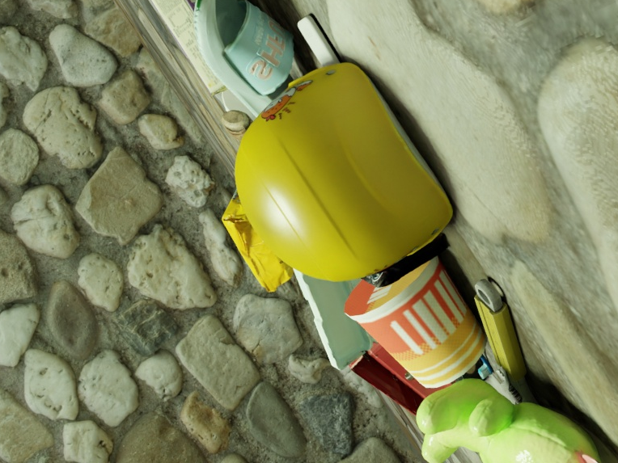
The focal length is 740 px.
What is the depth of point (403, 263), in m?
0.80
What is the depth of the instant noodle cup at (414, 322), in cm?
83.8
